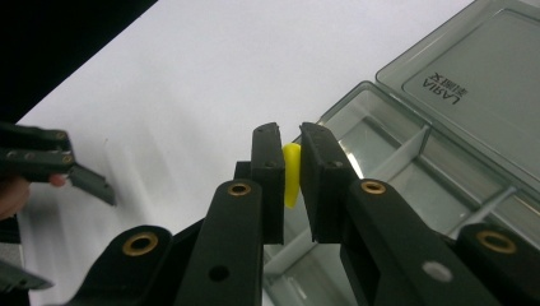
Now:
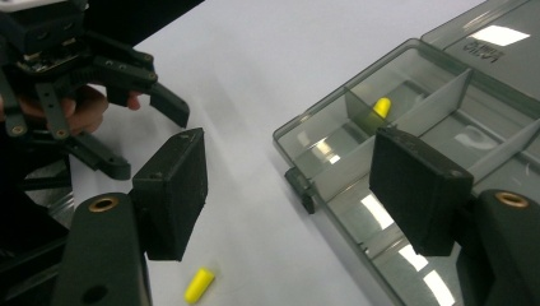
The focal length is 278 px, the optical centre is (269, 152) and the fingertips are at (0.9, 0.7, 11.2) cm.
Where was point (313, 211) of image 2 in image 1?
[270, 285]
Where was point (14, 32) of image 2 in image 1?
out of view
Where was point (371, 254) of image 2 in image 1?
out of view
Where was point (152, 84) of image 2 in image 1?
[70, 168]
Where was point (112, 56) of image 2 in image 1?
[15, 145]
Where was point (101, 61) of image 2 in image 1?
[2, 154]
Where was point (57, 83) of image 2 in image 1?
out of view
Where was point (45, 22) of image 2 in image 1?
out of view
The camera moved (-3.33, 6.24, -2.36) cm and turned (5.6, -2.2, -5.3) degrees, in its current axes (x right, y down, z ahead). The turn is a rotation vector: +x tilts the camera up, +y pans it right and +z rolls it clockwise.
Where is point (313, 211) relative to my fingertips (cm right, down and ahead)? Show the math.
In image 1: (270, 285)
Lens distortion: small
Corrected for the turn = (270, 285) rotated by (-5.6, 2.2, 5.3) degrees = (267, 320)
Disparity in y = 320 - 211 = 109 px
Pixels from centre = 320 - 152 = 168 px
Depth = (focal length · move down - pixels from centre · move ahead) / disparity = (278 · 6.24 - 168 · (-2.36)) / 109 = (1734.72 - (-396.48)) / 109 = 2131.2 / 109 = 19.6 cm
Right of the camera = (x - centre x) · depth / focal length = (313 - 269) · 19.6 / 278 = 3.1 cm
Down from the camera = (y - centre y) · depth / focal length = (211 - 152) · 19.6 / 278 = 4.2 cm
From the fingertips = (right, down, depth) - fingertips = (3.1, 4.2, 19.6) - (0.9, 0.7, 11.2) = (2.2, 3.5, 8.4) cm
Would the fingertips close on that exact spot? no
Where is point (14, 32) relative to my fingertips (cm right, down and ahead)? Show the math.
In image 1: out of view, so can't triangulate
Depth ≈ 17.9 cm
Right of the camera = (x - centre x) · depth / focal length = (14 - 269) · 17.9 / 278 = -16.4 cm
Down from the camera = (y - centre y) · depth / focal length = (32 - 152) · 17.9 / 278 = -7.7 cm
From the fingertips = (right, down, depth) - fingertips = (-16.4, -7.7, 17.9) - (0.9, 0.7, 11.2) = (-17.3, -8.4, 6.7) cm
Would the fingertips close on that exact spot? no
